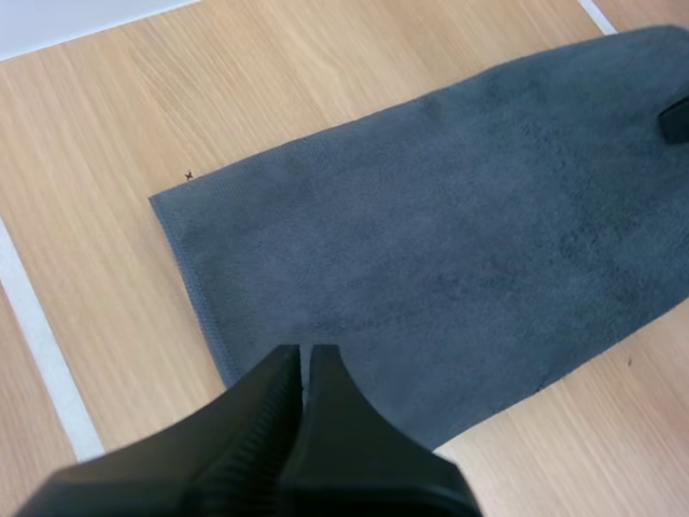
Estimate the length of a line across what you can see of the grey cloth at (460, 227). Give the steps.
True size ≈ 20.0 cm
Edges: (414, 100), (523, 398)
Apparent size = √((523 - 414)² + (398 - 100)²) = 317 px
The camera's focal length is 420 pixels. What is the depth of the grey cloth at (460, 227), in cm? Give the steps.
Depth = focal length × true size / apparent size = 420 × 20.0 / 317 = 26.5 cm
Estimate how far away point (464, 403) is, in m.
0.233
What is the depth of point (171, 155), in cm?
25.0
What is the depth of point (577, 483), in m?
0.234
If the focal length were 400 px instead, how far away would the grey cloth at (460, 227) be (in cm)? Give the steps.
Depth = focal length × true size / apparent size = 400 × 20.0 / 317 = 25.2 cm
